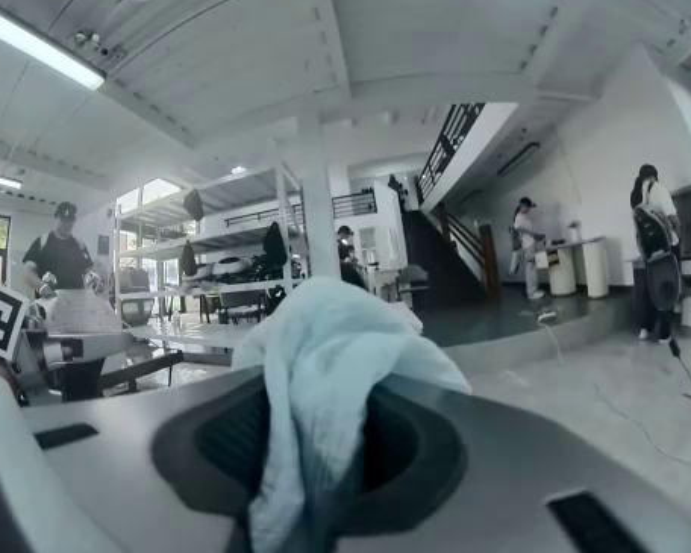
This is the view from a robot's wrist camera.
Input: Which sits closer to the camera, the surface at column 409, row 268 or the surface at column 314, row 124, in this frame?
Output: the surface at column 314, row 124
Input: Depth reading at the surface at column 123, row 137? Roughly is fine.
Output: 1.6 metres
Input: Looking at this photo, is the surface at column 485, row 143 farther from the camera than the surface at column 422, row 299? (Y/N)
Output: N
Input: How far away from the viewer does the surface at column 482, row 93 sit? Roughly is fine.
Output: 1.8 metres
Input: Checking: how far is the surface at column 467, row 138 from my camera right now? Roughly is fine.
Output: 3.3 metres
